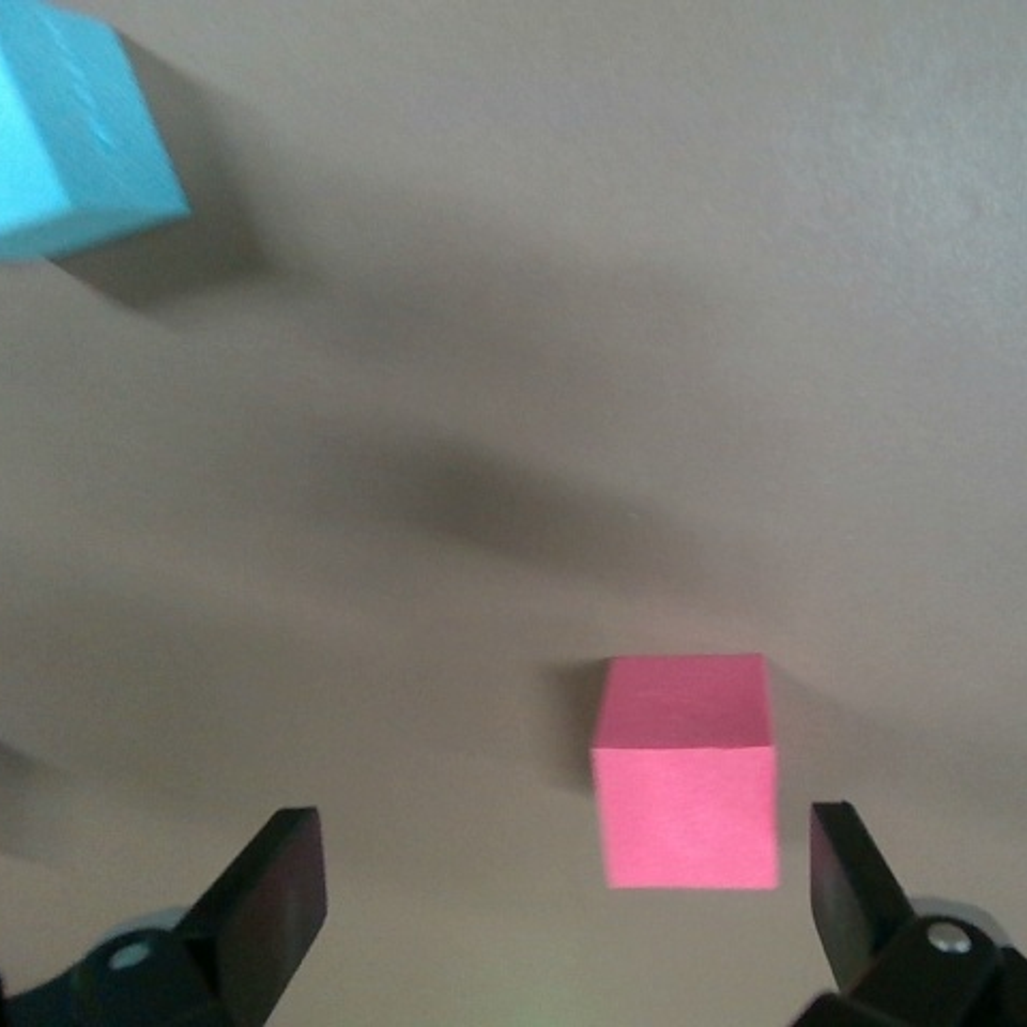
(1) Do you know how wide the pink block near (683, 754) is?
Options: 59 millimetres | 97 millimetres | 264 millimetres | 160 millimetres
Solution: 59 millimetres
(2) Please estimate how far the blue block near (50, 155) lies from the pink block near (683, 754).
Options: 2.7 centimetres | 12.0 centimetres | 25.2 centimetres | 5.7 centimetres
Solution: 25.2 centimetres
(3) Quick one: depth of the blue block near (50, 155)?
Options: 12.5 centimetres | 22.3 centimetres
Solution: 22.3 centimetres
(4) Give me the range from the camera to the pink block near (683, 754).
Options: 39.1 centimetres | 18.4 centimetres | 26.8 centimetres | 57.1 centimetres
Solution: 26.8 centimetres
